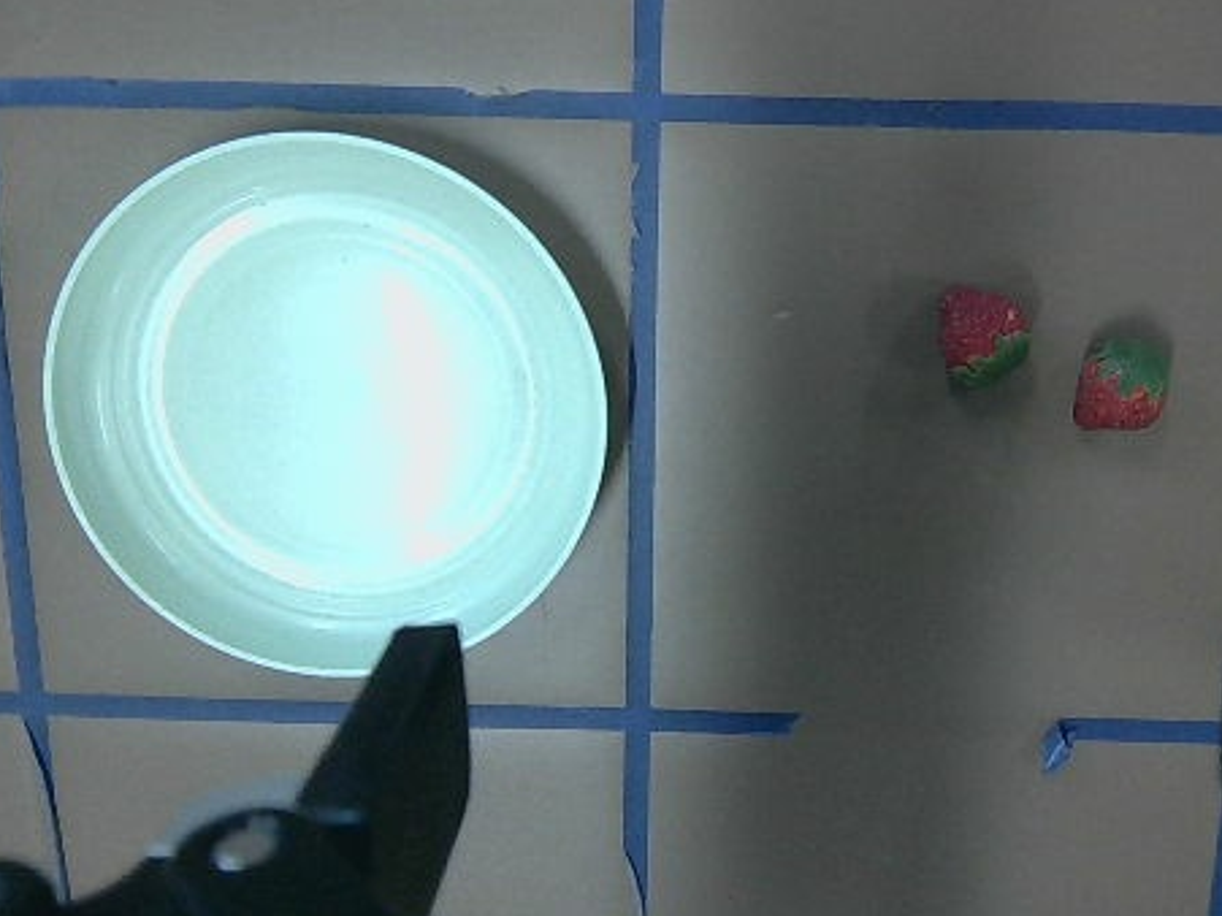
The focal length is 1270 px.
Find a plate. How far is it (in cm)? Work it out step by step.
Pixel: (329, 410)
Edge pixels: (57, 472), (588, 329)
Apparent span = √((588 - 57)² + (472 - 329)²) = 550 px
Actual span ≈ 19.8 cm
Depth = focal length × actual span / apparent span = 1270 × 19.8 / 550 = 45.7 cm
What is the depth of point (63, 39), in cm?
44.0
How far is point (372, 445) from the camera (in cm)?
46.8
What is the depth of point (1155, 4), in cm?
43.6
